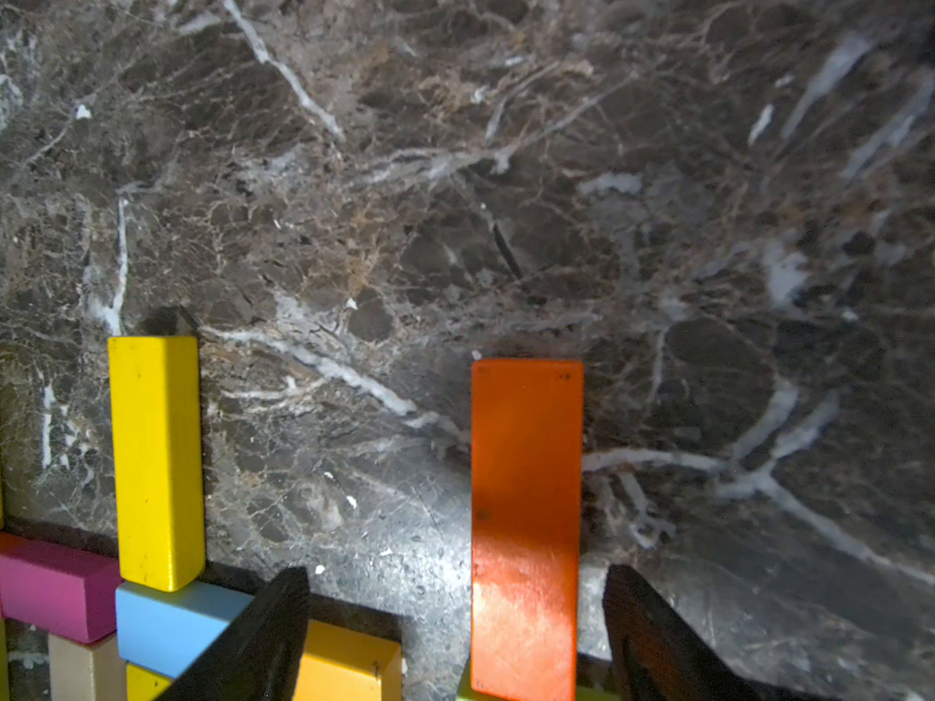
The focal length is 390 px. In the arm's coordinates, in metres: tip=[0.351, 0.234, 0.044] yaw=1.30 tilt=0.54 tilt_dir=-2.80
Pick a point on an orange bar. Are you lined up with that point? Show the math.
Orange bar: at (525, 392)
Where the gripper would land: (473, 550)
Error right in the picture ~ 0.014 m
Error up in the picture ~ 0.042 m
Picture right, in the arm's axes = (cos(yaw), sin(yaw)) = (cos(1.30), sin(1.30)) = (0.267, 0.964)
Picture up, in the arm's axes = (-sin(yaw), cos(yaw)) = (-0.964, 0.267)
Move = error right * picture right + error up * picture up = 0.014 * (0.267, 0.964) + 0.042 * (-0.964, 0.267) = (-0.037, 0.025) m
New position = tip + move = (0.351, 0.234) + (-0.037, 0.025) = (0.314, 0.259) m
Distance to move = sqrt((-0.037)**2 + 0.025**2) = 0.045 m
Lined up (within 0.02 m)? 0.045 >= 0.02, so no
